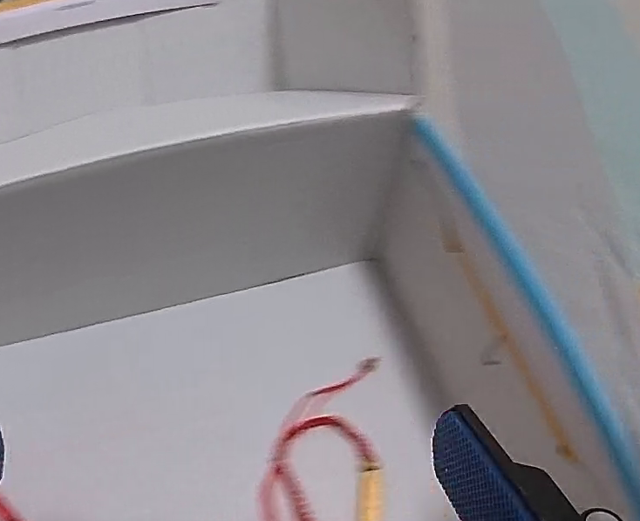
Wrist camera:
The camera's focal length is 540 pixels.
How far away does the surface at <335, 467> sit from the point where this was shot? Answer in a sentence. Its depth is about 26.4 centimetres.
Can you tell how far the surface at <178, 287> is from the camera? Answer in a sentence. It's about 29.8 centimetres away.
Is the surface at <123, 5> nearer the camera than the surface at <196, 426>, or is it the reverse? Answer in a sentence. The surface at <196, 426> is closest.
In terms of distance from the camera, does the surface at <636, 487> exceed the surface at <330, 454>? no
What is the distance between the camera and the surface at <458, 228>? Answer in a sentence. Its depth is about 24.5 centimetres.
